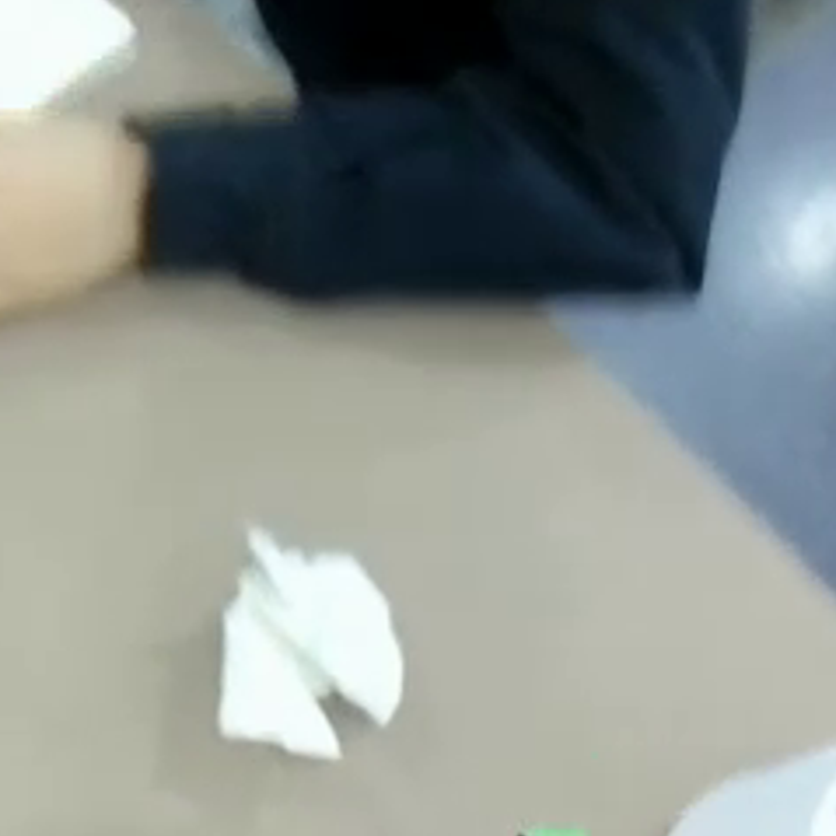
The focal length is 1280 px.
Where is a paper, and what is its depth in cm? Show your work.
Pixel: (306, 620)
Edges: (290, 749), (339, 552)
Size in pixels = sqrt((339 - 290)**2 + (749 - 552)**2) = 203 px
Real size ~ 8.6 cm
Depth = focal length * real size / size in pixels = 1280 * 8.6 / 203 = 54.2 cm
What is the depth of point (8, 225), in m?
0.53
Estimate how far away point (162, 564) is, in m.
0.54
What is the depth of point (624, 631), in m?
0.55
